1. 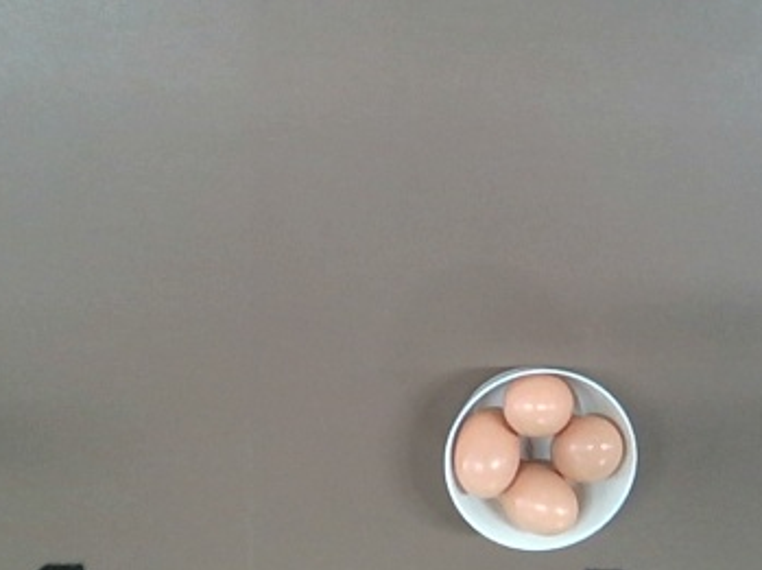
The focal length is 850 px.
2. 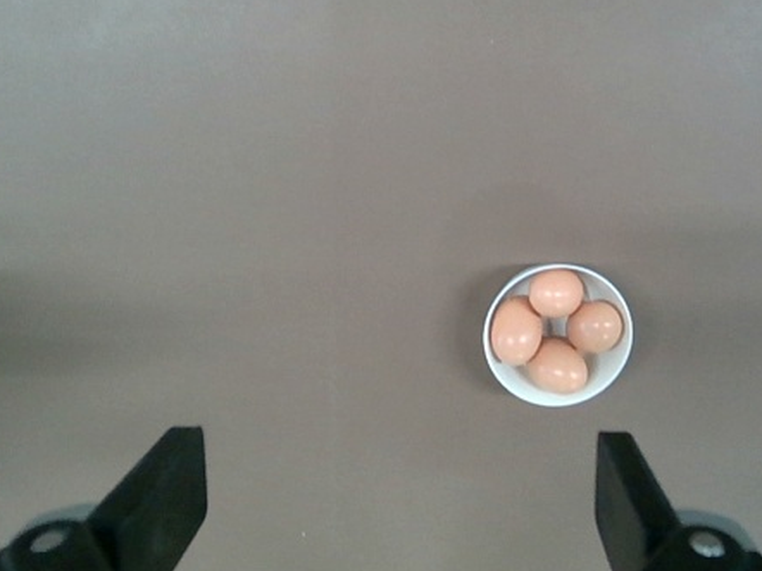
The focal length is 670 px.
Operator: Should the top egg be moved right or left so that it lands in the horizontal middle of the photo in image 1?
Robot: left
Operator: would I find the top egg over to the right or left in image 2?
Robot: right
